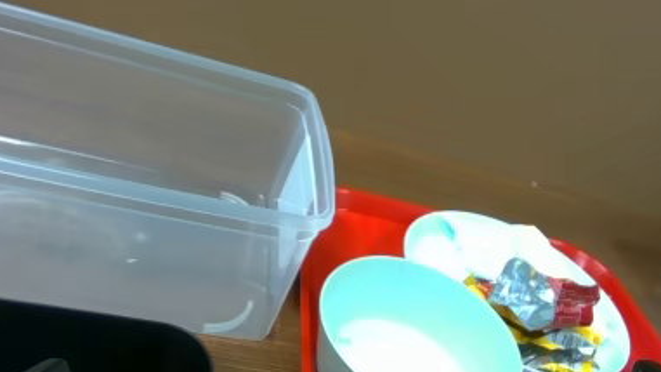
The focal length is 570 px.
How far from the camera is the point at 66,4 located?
21.87 inches

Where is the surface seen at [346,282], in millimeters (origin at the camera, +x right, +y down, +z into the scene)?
(10, 58, 339)

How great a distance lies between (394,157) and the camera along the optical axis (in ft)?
2.014

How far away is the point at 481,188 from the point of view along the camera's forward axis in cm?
61.6

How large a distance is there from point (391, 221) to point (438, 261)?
0.061 m

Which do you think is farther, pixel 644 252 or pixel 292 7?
pixel 644 252

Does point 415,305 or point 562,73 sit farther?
point 562,73

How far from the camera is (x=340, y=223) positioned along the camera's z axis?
0.464m

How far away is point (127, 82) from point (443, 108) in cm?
35.0

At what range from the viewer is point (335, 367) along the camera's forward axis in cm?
28.1

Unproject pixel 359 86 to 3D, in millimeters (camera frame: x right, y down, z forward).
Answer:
(33, -108, 611)

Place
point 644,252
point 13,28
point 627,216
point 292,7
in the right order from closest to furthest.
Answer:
point 13,28, point 292,7, point 644,252, point 627,216

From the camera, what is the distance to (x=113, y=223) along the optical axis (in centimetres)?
26.6

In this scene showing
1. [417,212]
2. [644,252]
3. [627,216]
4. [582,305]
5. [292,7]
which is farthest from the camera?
[627,216]

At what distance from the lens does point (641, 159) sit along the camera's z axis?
2.218 feet

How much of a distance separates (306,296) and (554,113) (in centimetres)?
41.7

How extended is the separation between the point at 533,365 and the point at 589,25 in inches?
15.73

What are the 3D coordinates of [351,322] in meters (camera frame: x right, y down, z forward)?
(0.013, 0.085, 0.349)

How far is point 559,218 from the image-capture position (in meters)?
0.617

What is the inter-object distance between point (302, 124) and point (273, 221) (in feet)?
0.487

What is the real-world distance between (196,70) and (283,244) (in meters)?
0.183

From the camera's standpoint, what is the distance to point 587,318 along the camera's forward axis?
33.7cm

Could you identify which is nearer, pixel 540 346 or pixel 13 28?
pixel 540 346
